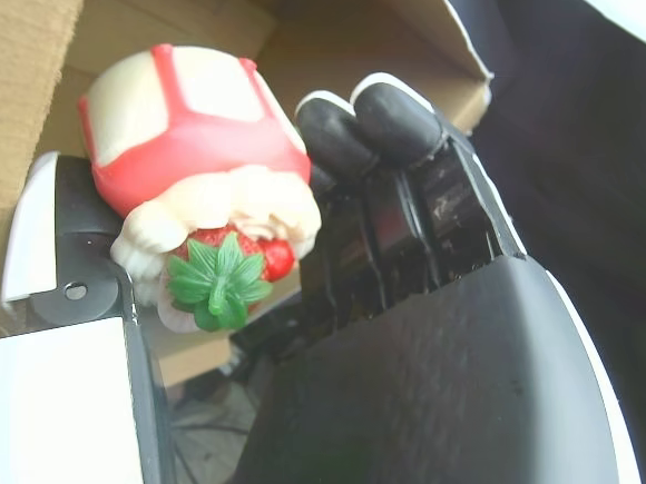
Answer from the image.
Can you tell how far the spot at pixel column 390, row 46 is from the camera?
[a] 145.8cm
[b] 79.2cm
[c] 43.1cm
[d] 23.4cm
[d] 23.4cm
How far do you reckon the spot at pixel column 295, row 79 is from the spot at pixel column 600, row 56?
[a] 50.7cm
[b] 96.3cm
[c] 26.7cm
[c] 26.7cm
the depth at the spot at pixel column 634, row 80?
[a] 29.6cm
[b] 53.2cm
[a] 29.6cm
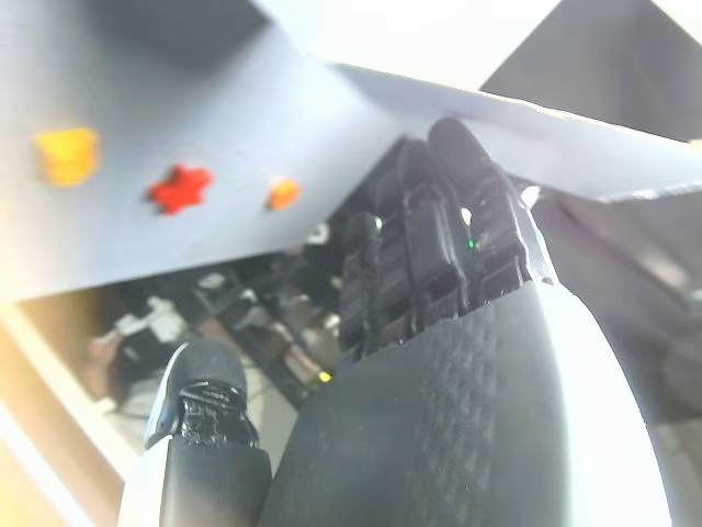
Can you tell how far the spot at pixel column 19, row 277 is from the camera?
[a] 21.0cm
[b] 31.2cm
[b] 31.2cm
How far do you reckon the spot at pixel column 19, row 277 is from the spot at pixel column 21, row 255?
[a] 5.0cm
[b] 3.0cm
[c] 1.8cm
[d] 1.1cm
[b] 3.0cm
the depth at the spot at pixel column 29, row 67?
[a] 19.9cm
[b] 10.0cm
[a] 19.9cm
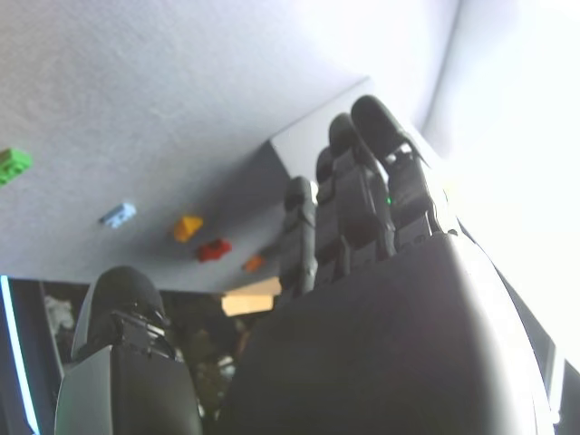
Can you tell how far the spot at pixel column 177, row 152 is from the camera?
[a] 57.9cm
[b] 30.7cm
[b] 30.7cm
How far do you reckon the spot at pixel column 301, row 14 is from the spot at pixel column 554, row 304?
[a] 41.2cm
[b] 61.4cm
[b] 61.4cm
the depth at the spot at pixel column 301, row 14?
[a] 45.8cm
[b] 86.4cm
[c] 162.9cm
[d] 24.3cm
[d] 24.3cm
